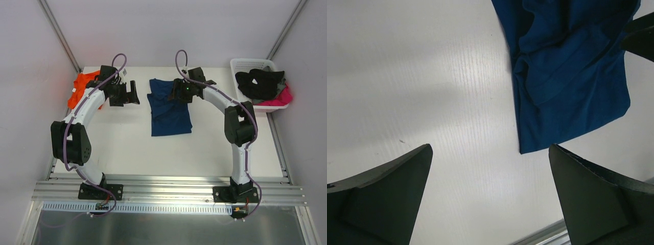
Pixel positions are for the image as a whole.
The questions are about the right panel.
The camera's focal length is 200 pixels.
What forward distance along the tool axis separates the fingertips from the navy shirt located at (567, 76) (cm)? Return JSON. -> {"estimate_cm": 16.5}
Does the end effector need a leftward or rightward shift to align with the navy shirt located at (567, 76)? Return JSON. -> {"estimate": "right"}
